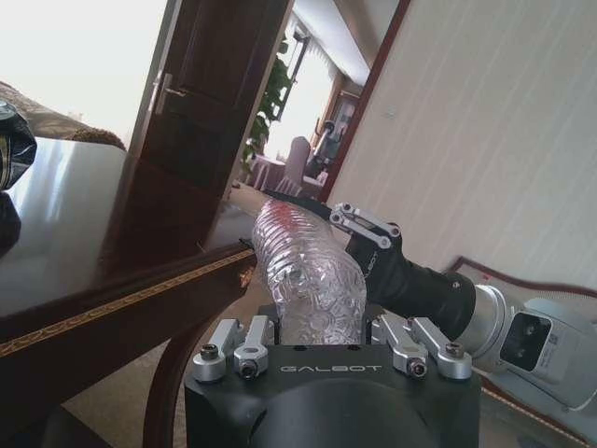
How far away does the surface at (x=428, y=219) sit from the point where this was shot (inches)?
The surface at (x=428, y=219) sits about 87.8 inches away.
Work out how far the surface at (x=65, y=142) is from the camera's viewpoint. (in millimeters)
Maybe 709 millimeters.
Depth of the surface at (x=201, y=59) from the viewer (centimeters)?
Around 214.0 centimeters.
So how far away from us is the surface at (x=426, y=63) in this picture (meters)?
It's roughly 2.134 meters from the lens.
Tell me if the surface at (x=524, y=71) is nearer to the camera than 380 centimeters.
yes
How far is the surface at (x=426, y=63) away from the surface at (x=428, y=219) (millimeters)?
922 millimeters or so.
